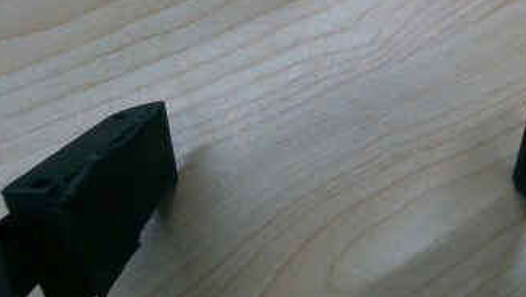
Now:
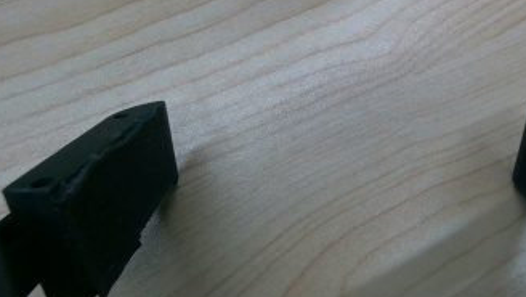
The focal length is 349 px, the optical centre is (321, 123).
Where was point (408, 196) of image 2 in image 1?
[392, 181]
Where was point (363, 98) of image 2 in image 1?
[346, 87]
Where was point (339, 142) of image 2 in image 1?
[323, 130]
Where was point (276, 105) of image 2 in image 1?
[261, 96]
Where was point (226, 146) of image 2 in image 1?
[212, 138]
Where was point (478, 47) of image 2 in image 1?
[459, 33]
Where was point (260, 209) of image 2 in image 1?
[247, 198]
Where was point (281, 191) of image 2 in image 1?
[267, 180]
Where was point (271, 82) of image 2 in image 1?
[256, 74]
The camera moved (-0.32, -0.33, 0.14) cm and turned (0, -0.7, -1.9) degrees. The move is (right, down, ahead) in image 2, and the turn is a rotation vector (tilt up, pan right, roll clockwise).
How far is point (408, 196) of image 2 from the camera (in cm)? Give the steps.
Same point in image 1: (392, 181)
Lens distortion: small
Corrected for the turn = (392, 181) rotated by (0, 0.7, 1.9) degrees = (394, 184)
Shift in x = 394 - 408 = -14 px
Pixels from centre = 394 - 321 = 73 px
Depth = (focal length * move right - pixels from centre * move ahead) / shift = (349 * (-0.32) - 73 * 0.14) / (-14) = (-111.68 - 10.22) / (-14) = -121.9 / (-14) = 8.7 cm
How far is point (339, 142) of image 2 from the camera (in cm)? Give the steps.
Same point in image 1: (323, 130)
Lens distortion: small
Corrected for the turn = (323, 130) rotated by (0, 0.7, 1.9) degrees = (327, 130)
Shift in x = 327 - 339 = -12 px
Pixels from centre = 327 - 321 = 6 px
Depth = (focal length * move right - pixels from centre * move ahead) / shift = (349 * (-0.32) - 6 * 0.14) / (-12) = (-111.68 - 0.84) / (-12) = -112.52 / (-12) = 9.4 cm
